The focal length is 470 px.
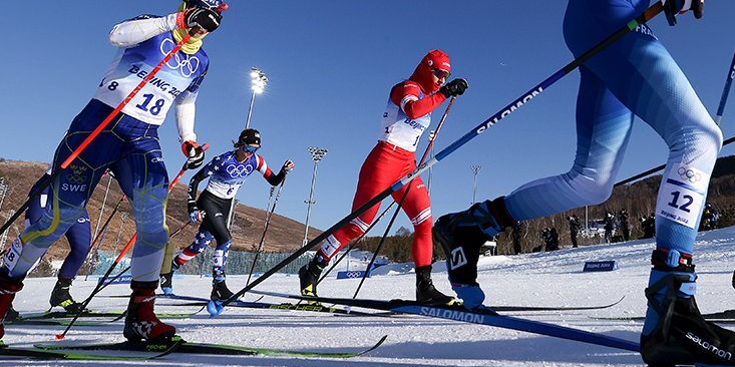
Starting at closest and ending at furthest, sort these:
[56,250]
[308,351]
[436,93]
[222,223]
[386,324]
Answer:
[308,351]
[386,324]
[436,93]
[222,223]
[56,250]

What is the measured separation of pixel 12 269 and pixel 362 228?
286 cm

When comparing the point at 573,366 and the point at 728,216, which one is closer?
the point at 573,366

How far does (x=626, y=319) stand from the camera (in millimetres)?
3024

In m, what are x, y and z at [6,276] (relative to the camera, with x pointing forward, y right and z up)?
(2.54, -1.99, -0.51)

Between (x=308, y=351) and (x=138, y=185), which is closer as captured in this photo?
(x=308, y=351)

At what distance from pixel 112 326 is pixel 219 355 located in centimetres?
206

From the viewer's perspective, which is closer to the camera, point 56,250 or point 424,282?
point 424,282

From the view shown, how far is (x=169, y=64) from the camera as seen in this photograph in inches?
115

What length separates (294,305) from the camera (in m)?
4.10

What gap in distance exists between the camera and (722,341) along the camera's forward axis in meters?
1.43

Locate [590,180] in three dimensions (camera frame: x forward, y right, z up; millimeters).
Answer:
(2189, 1019, 11)

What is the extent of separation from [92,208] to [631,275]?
255 feet

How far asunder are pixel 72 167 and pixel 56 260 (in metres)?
47.5

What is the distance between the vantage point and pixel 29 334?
3.25 meters

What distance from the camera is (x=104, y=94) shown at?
2.79 m

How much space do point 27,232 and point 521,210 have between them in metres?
2.71

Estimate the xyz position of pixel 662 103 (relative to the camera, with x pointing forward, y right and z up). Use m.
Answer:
(1.72, 1.05, 0.28)

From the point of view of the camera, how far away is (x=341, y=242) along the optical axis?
4.61 meters

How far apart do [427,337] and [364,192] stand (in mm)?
1942

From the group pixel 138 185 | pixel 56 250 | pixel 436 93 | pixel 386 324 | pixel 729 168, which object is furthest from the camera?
pixel 729 168

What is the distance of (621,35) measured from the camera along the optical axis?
1.75 metres

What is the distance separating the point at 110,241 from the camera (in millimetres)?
59904
